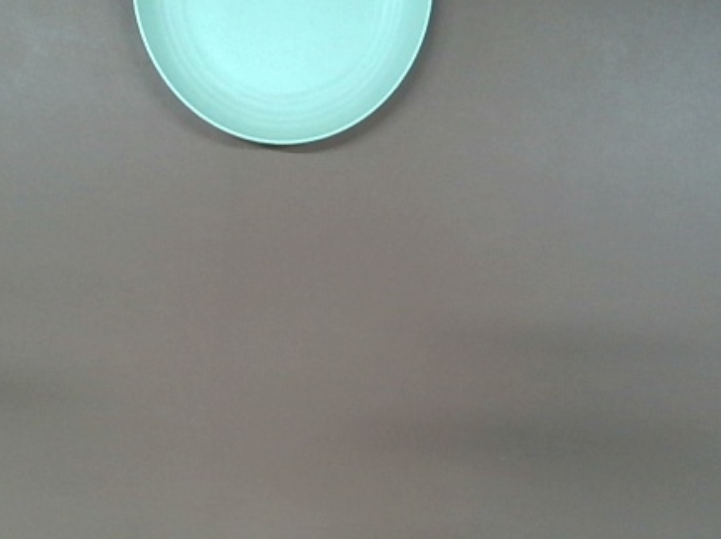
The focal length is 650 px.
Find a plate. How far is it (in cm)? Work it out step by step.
Location: (283, 39)
Edge pixels: (145, 42), (422, 42)
Apparent size = 422 - 145 = 277 px
Actual size ≈ 21.5 cm
Distance from the camera = focal length × actual size / apparent size = 650 × 21.5 / 277 = 50.5 cm
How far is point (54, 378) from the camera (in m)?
0.594
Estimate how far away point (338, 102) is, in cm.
51.6
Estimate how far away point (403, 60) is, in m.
0.503
